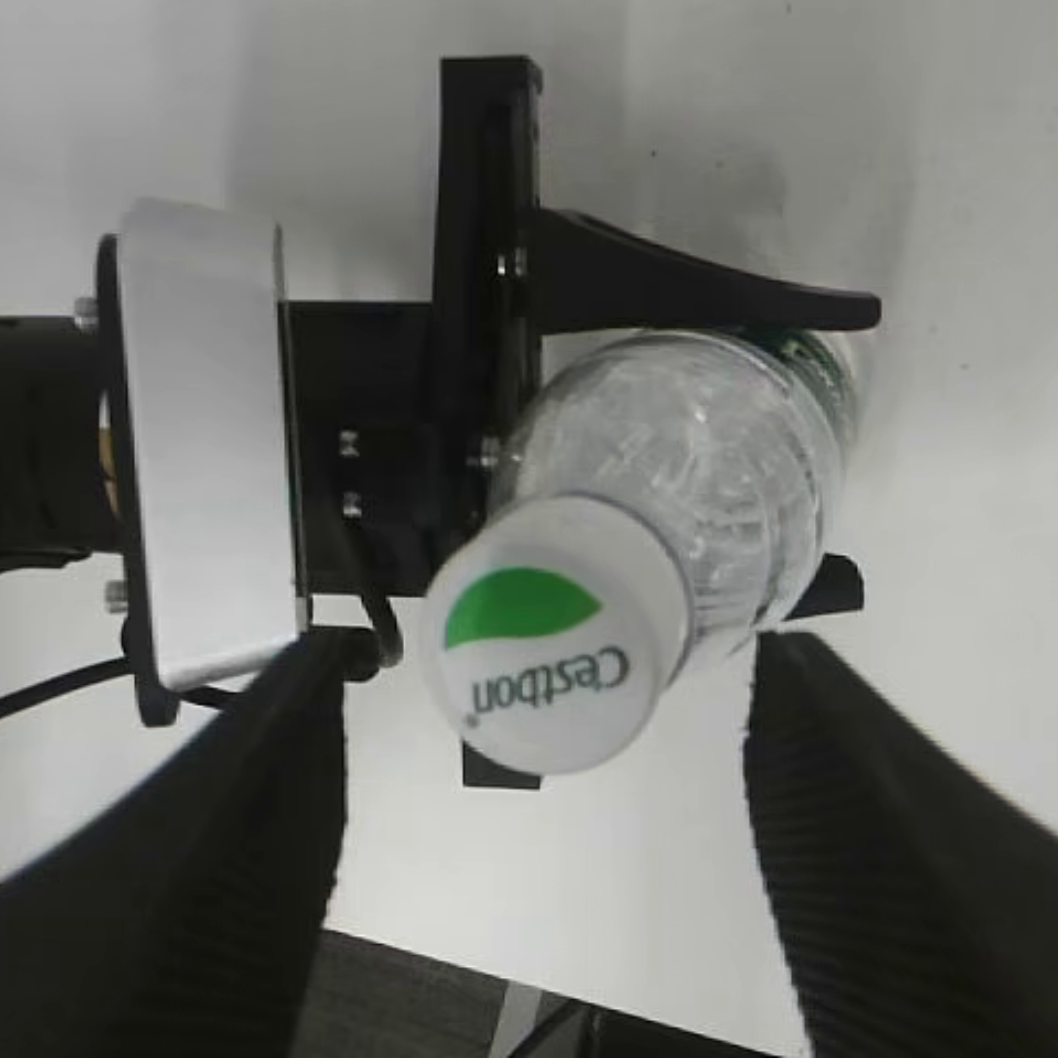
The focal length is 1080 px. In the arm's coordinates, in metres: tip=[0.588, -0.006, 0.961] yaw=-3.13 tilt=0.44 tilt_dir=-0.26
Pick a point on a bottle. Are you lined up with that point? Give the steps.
Bottle: at (697, 463)
Where the gripper would land: (555, 706)
Gap right in the image ≈ 0.002 m
Gap up in the image ≈ 0.016 m
Image right, in the arm's axes = (cos(yaw), sin(yaw)) = (cos(-3.13), sin(-3.13)) = (-1.000, -0.012)
Image up, in the arm's axes = (-sin(yaw), cos(yaw)) = (0.012, -1.000)
Move = gap right × image right + gap up × image up = 0.002 × (-1.000, -0.012) + 0.016 × (0.012, -1.000) = (-0.002, -0.016) m
New position = tip + move = (0.588, -0.006) + (-0.002, -0.016) = (0.586, -0.022) m
Distance to move = √((-0.002)² + (-0.016)²) = 0.016 m
Lined up (within 0.02 m)? 0.016 < 0.02, so yes
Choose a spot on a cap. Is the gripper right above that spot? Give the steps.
Cap: at (558, 631)
Where the gripper would land: (555, 706)
Gap right in the image ≈ 0.000 m
Gap up in the image ≈ 0.009 m
Image right, in the arm's axes = (cos(yaw), sin(yaw)) = (cos(-3.13), sin(-3.13)) = (-1.000, -0.012)
Image up, in the arm's axes = (-sin(yaw), cos(yaw)) = (0.012, -1.000)
Move = gap right × image right + gap up × image up = 0.000 × (-1.000, -0.012) + 0.009 × (0.012, -1.000) = (0.000, -0.009) m
New position = tip + move = (0.588, -0.006) + (0.000, -0.009) = (0.588, -0.015) m
Distance to move = √(0.000² + (-0.009)²) = 0.009 m
Lined up (within 0.02 m)? 0.009 < 0.02, so yes
